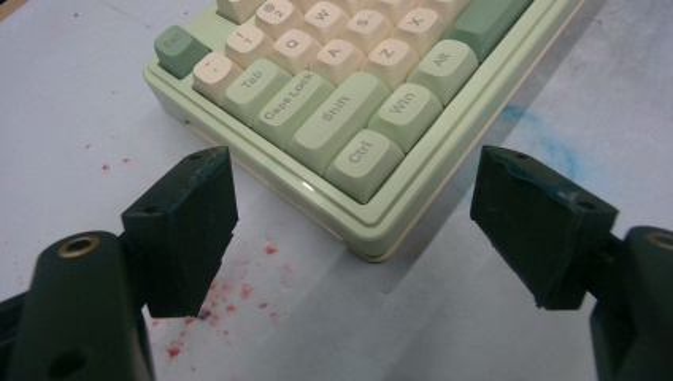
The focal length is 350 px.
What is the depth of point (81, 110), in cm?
20.6
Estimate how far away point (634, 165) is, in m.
0.119
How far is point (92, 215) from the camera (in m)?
0.166
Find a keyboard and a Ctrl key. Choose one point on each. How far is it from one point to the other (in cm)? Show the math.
Keyboard: at (351, 91), depth: about 12.4 cm
Ctrl key: at (361, 169), depth: about 10.9 cm
Gap across the image: about 2.9 cm
Depth gap = 12.4 - 10.9 = 1.5 cm
Straight-line distance = sqrt(gap across the image^2 + depth gap^2) = sqrt(2.9^2 + 1.5^2) = 3.3 cm
